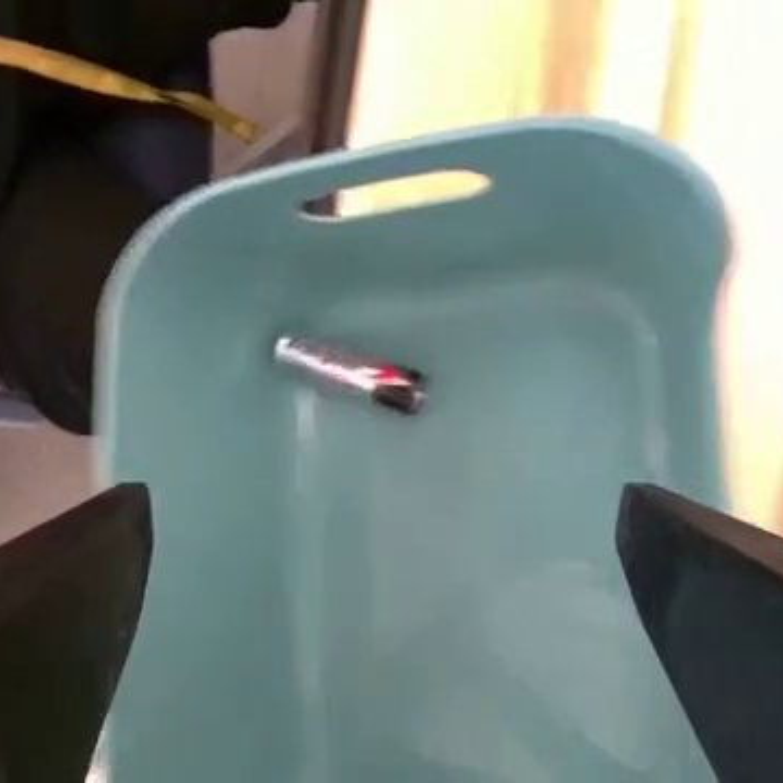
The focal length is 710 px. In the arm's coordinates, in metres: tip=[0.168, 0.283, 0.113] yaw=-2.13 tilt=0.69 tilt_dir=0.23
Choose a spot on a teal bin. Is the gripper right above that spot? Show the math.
Teal bin: at (390, 638)
Spot straight below the gripper: (552, 496)
Offset right in the image ≈ -0.053 m
Offset up in the image ≈ -0.049 m
Image right, in the arm's axes = (cos(yaw), sin(yaw)) = (cos(-2.13), sin(-2.13)) = (-0.531, -0.848)
Image up, in the arm's axes = (-sin(yaw), cos(yaw)) = (0.848, -0.531)
Move = offset right × image right + offset up × image up = -0.053 × (-0.531, -0.848) + (-0.049) × (0.848, -0.531) = (-0.013, 0.071) m
Goal = tip + move = (0.168, 0.283) + (-0.013, 0.071) = (0.155, 0.354) m
Distance to move = √((-0.013)² + 0.071²) = 0.072 m
Lined up (within 0.02 m)? 0.072 ≥ 0.02, so no
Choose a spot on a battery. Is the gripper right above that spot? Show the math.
Battery: at (386, 381)
Spot straight below the gripper: (552, 496)
Offset right in the image ≈ -0.051 m
Offset up in the image ≈ 0.036 m
Image right, in the arm's axes = (cos(yaw), sin(yaw)) = (cos(-2.13), sin(-2.13)) = (-0.531, -0.848)
Image up, in the arm's axes = (-sin(yaw), cos(yaw)) = (0.848, -0.531)
Move = offset right × image right + offset up × image up = -0.051 × (-0.531, -0.848) + 0.036 × (0.848, -0.531) = (0.058, 0.024) m
Goal = tip + move = (0.168, 0.283) + (0.058, 0.024) = (0.226, 0.307) m
Distance to move = √(0.058² + 0.024²) = 0.063 m
Lined up (within 0.02 m)? 0.063 ≥ 0.02, so no
